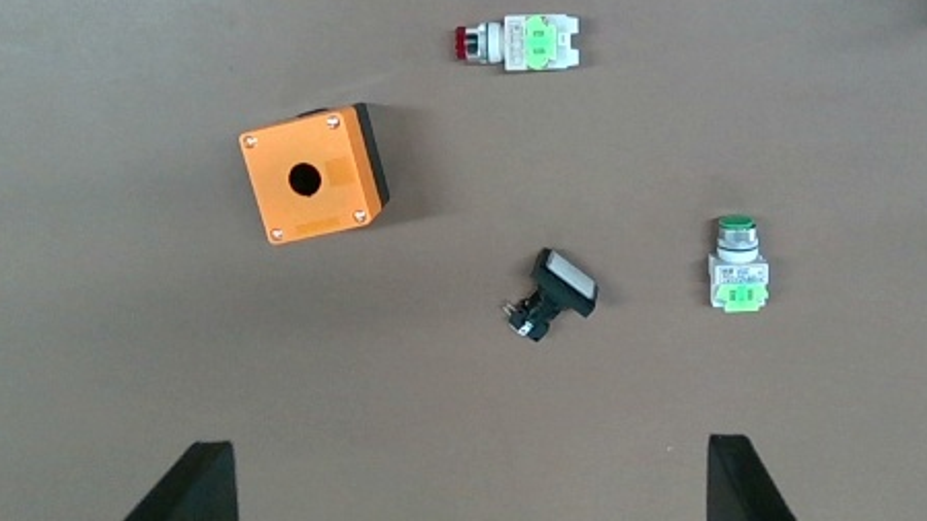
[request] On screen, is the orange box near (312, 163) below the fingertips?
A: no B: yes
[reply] A
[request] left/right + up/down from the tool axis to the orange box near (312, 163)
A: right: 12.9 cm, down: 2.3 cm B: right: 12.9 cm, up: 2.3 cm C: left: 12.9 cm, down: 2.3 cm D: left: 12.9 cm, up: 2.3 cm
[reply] D
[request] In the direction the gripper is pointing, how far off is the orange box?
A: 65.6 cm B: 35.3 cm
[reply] B
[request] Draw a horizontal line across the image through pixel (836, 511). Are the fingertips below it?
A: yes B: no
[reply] B
